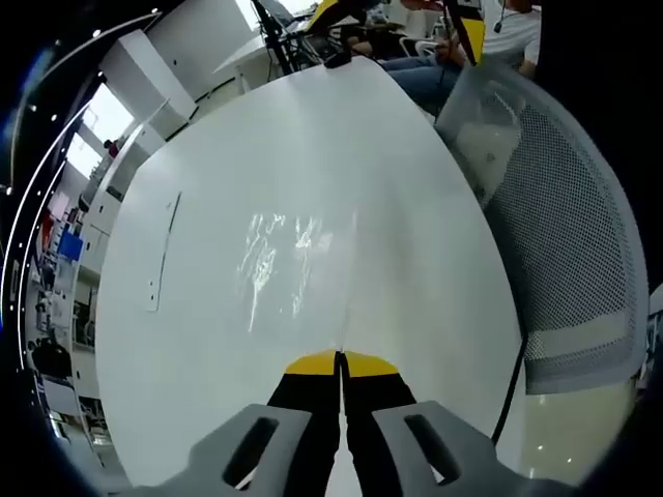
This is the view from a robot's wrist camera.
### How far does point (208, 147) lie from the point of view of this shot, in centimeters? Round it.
Around 48 cm

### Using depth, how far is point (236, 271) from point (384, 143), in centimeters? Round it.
Around 31 cm

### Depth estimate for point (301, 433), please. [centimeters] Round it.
Around 4 cm

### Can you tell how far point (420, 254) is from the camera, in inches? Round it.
Around 10 in

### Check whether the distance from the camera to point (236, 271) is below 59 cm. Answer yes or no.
Yes

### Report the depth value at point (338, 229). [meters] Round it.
Around 0.28 m

